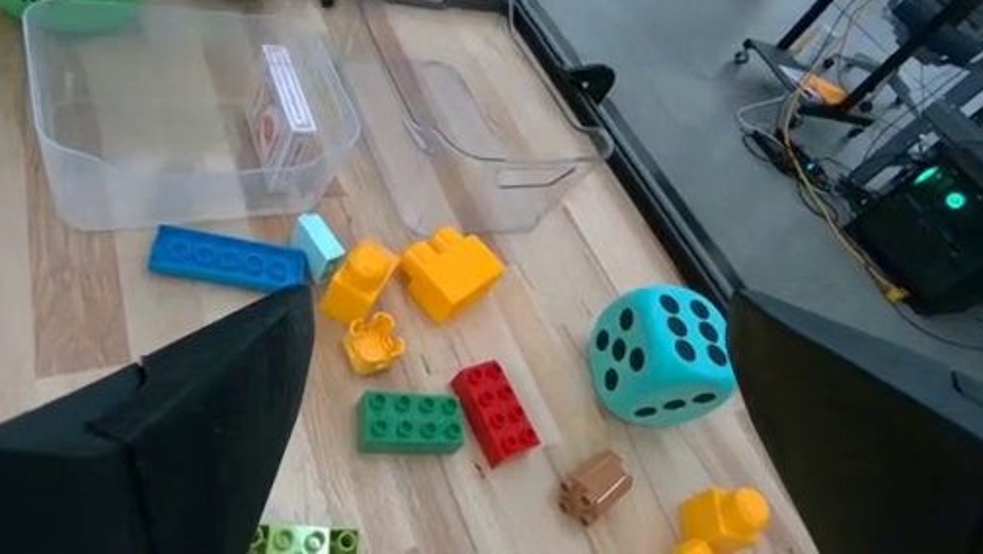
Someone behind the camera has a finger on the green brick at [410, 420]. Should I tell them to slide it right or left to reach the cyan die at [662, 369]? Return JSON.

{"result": "right"}

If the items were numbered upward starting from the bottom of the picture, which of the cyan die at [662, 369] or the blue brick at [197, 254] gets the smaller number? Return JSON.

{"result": "the cyan die"}

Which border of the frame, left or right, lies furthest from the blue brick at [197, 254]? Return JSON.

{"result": "right"}

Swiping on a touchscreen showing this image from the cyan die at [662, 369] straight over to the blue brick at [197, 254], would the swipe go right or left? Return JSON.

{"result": "left"}

